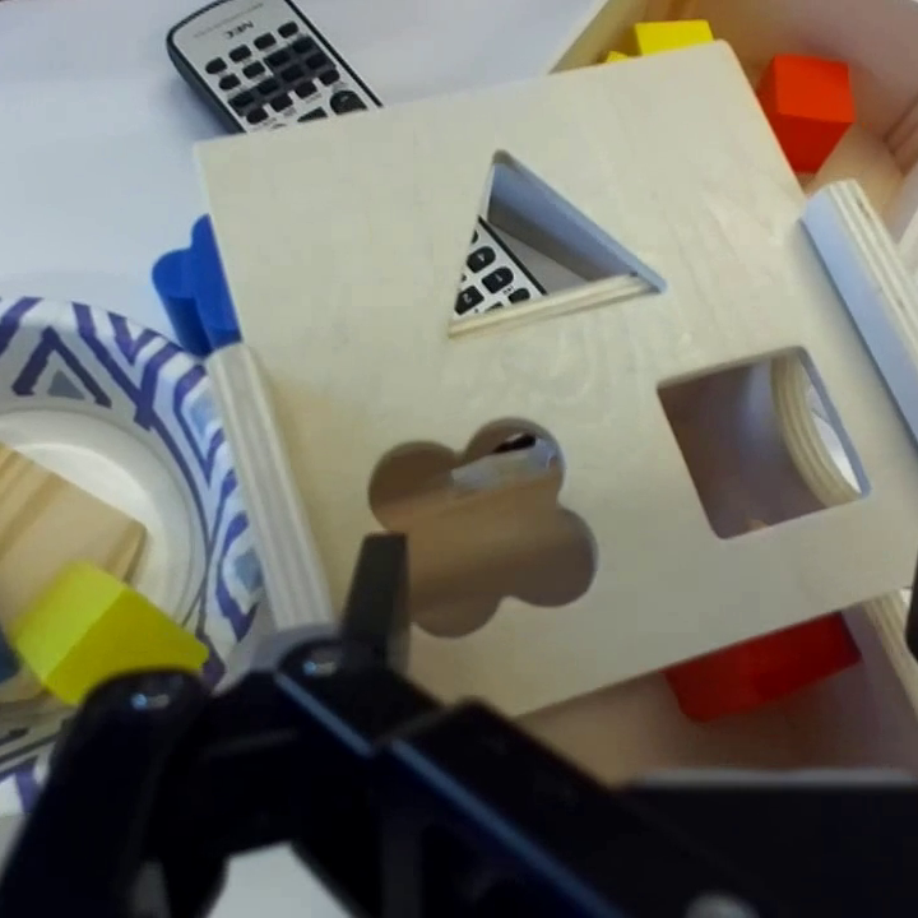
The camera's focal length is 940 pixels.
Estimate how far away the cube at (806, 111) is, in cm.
31.6
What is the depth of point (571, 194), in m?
0.20
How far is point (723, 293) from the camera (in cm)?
19.5
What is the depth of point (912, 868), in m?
0.09
